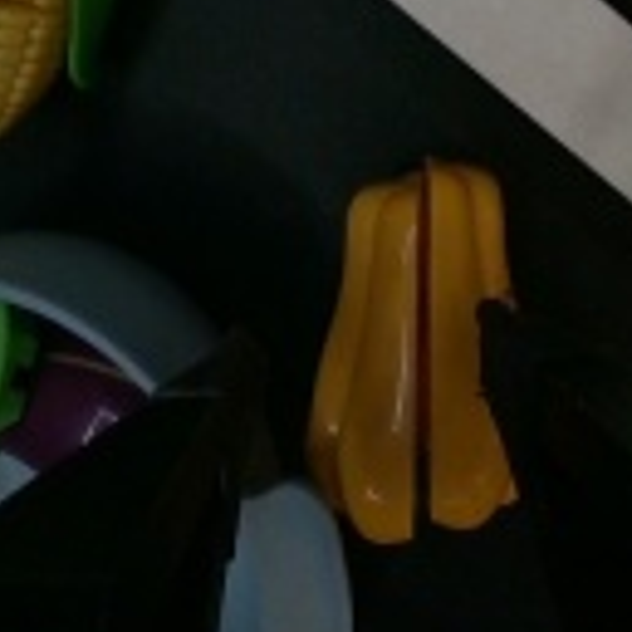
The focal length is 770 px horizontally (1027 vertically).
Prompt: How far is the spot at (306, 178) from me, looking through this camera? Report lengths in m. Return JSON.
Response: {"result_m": 0.18}

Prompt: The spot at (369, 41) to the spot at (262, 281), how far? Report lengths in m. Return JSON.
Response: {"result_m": 0.05}

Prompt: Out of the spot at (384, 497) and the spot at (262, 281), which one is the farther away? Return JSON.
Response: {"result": "spot at (262, 281)"}

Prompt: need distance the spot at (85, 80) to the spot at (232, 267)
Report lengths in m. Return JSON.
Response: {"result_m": 0.05}

